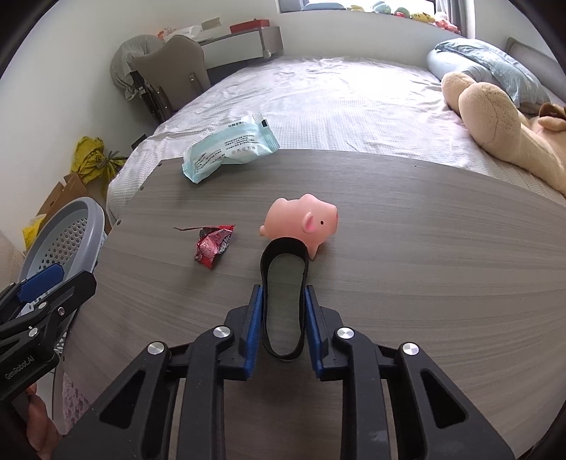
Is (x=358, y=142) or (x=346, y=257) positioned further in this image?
(x=358, y=142)

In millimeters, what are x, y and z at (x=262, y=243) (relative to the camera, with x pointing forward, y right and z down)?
(160, -16, 5)

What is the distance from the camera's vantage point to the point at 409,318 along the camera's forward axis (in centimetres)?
11.0

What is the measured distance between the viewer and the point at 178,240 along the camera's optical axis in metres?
0.175

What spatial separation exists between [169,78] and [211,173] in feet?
3.963

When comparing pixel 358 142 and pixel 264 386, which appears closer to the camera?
pixel 264 386

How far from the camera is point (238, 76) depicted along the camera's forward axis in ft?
2.906

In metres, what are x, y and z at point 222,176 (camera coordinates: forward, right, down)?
(0.216, -0.064, -0.063)

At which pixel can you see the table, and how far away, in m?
[425,265], 0.128 m

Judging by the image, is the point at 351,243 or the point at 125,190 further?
the point at 125,190

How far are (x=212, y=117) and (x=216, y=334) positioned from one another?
0.658m

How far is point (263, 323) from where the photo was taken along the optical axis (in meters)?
0.122

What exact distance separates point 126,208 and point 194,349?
0.795 ft

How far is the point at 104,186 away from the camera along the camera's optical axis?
1001mm

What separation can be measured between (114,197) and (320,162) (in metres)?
0.552

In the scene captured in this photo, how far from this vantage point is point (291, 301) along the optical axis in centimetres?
13.1

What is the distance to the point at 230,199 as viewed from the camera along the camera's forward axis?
19.3 cm

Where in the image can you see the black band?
(283, 283)

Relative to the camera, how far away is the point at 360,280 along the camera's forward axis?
132mm
